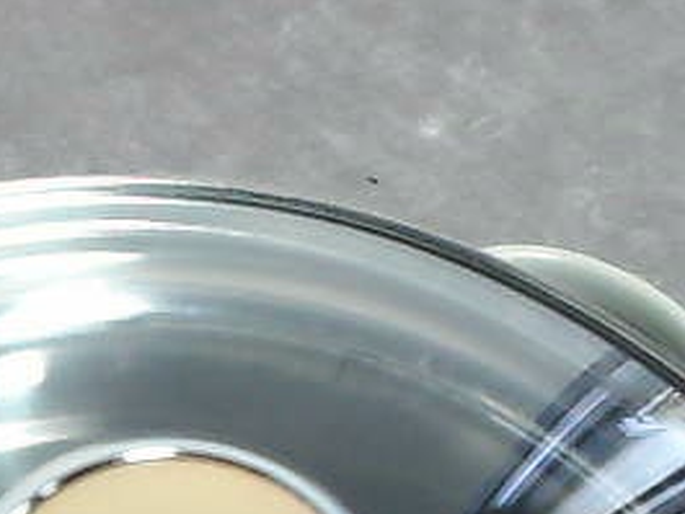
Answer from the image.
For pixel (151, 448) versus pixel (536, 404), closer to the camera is pixel (151, 448).
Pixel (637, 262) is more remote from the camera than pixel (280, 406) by 0.26 m.
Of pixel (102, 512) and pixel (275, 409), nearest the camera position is pixel (102, 512).
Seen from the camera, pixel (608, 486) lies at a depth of 0.17 m.
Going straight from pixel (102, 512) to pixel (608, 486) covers 0.09 m.
